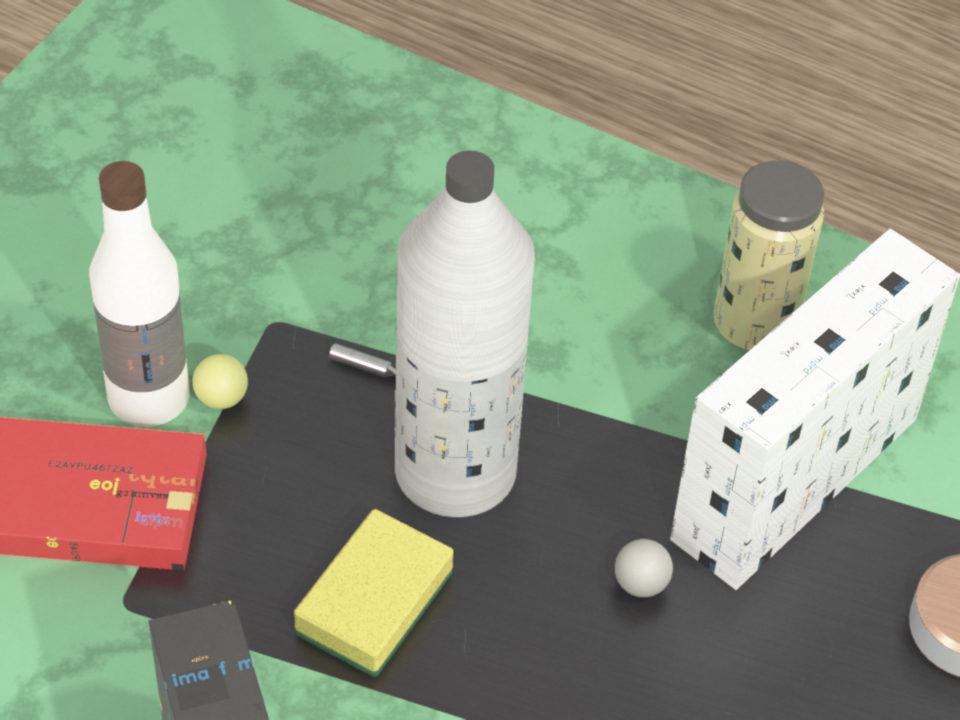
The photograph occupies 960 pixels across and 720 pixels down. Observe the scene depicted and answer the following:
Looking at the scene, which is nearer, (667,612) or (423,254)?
(423,254)

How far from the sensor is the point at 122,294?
5.053ft

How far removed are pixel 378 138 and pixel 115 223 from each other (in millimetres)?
385

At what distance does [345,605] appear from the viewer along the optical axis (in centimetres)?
152.6

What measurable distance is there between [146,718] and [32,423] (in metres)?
0.245

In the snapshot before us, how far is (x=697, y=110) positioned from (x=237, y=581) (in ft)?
5.644

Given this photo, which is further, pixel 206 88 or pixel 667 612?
pixel 206 88

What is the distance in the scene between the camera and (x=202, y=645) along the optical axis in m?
1.364

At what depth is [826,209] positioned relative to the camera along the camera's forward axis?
3038 millimetres

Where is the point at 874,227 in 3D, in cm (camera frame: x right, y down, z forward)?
(52.5, -17.6, 302.0)

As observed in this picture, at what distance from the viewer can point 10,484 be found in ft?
5.188

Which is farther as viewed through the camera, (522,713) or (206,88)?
(206,88)

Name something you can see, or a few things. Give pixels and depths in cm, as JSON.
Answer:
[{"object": "box", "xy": [810, 407], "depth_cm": 147.4}]

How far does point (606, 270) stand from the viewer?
1.762m

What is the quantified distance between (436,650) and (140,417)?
0.936ft

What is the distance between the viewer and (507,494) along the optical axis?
1.624m

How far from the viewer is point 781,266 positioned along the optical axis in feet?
5.363

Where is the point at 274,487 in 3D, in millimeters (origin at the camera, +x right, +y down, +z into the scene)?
(-147, 91, 1621)
